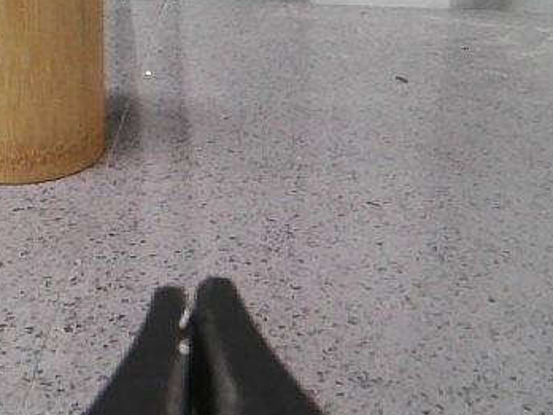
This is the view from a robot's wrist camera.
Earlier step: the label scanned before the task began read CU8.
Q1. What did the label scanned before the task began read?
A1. CU8

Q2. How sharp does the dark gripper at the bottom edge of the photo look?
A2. Blurry and pixelated

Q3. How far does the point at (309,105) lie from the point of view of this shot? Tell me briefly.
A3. 457 mm from the camera.

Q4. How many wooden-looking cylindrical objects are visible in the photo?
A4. There is one wooden-looking cylindrical object.

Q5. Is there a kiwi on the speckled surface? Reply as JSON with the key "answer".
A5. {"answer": "no"}

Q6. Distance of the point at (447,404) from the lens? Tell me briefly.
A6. The depth is 248 mm.

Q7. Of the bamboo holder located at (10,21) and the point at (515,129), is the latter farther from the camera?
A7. yes

